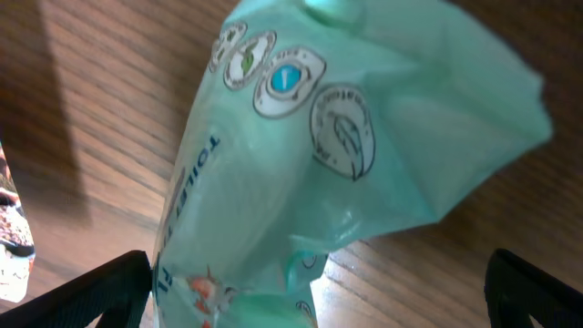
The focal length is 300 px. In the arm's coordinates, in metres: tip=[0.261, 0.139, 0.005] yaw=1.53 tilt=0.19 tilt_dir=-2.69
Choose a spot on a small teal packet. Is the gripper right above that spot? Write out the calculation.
Small teal packet: at (278, 182)
Spot straight below the gripper: (295, 237)
Offset right in the picture ≈ 0.000 m
Offset up in the picture ≈ 0.040 m
Picture right, in the arm's axes = (cos(yaw), sin(yaw)) = (cos(1.53), sin(1.53)) = (0.041, 0.999)
Picture up, in the arm's axes = (-sin(yaw), cos(yaw)) = (-0.999, 0.041)
Move = offset right × picture right + offset up × picture up = 0.000 × (0.041, 0.999) + 0.040 × (-0.999, 0.041) = (-0.040, 0.002) m
Target = tip + move = (0.261, 0.139) + (-0.040, 0.002) = (0.221, 0.141) m
Length of the move = √((-0.040)² + 0.002²) = 0.040 m
Lined up (within 0.02 m)? 0.040 ≥ 0.02, so no
